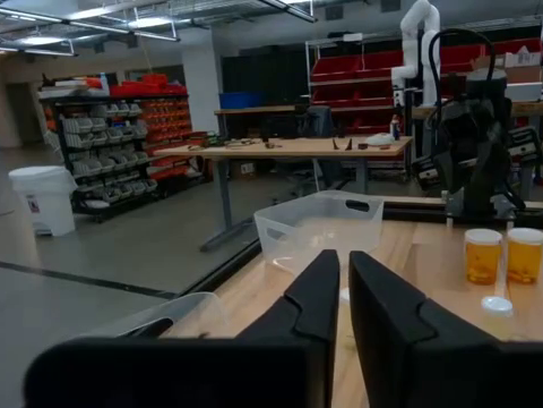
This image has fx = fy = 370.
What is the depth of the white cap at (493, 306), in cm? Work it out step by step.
True span ≈ 3.4 cm
Endpoints: (482, 306), (511, 306)
Span in pixels = 511 − 482 = 29 px
Distance from the camera = focal length × true span ÷ span in pixels = 370 × 3.4 ÷ 29 = 43.4 cm
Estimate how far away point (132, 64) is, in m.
5.850
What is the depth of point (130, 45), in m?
5.783
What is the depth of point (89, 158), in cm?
398.3
